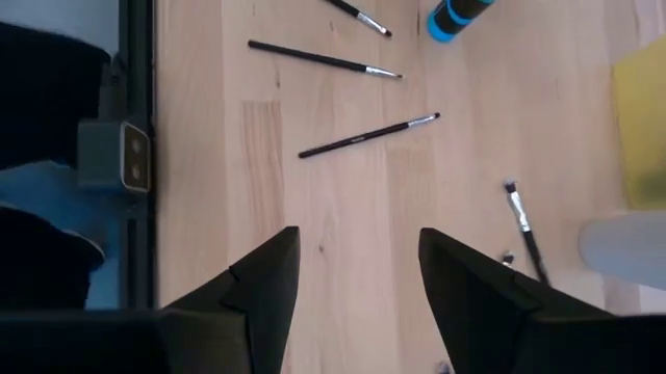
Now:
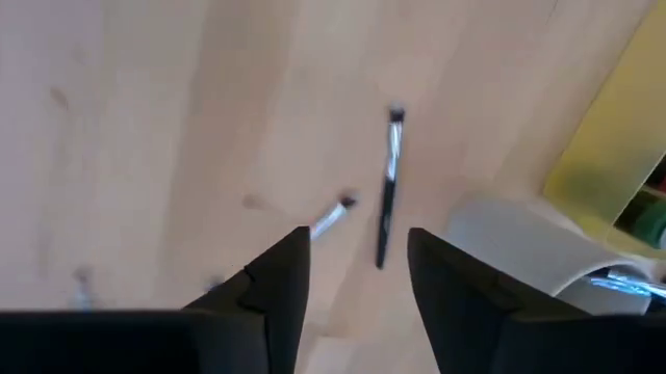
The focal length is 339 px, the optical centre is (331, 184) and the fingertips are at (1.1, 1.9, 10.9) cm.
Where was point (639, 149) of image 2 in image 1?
out of view
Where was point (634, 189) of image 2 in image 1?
out of view
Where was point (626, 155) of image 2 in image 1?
out of view
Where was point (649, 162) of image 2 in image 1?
out of view
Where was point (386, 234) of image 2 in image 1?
[544, 273]
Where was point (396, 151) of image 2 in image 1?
[521, 210]
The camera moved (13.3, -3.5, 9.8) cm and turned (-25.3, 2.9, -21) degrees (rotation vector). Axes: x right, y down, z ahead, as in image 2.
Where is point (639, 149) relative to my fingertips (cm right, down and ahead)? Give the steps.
Same point in image 1: out of view, so can't triangulate
Depth ~ 21.9 cm
Right of the camera ~ 20.1 cm
Down from the camera ~ -2.3 cm
From the fingertips = (right, down, depth) - fingertips = (20.1, -2.3, 21.9) - (1.1, 1.9, 10.9) = (19.0, -4.2, 11.0) cm
If I closed now, would that point be between the fingertips? no
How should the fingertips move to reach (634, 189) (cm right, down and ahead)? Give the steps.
Same point in image 1: out of view, so can't triangulate
Depth ~ 21.7 cm
Right of the camera ~ 19.6 cm
Down from the camera ~ 0.4 cm
From the fingertips = (right, down, depth) - fingertips = (19.6, 0.4, 21.7) - (1.1, 1.9, 10.9) = (18.5, -1.5, 10.8) cm
If I closed now, would that point be between the fingertips? no
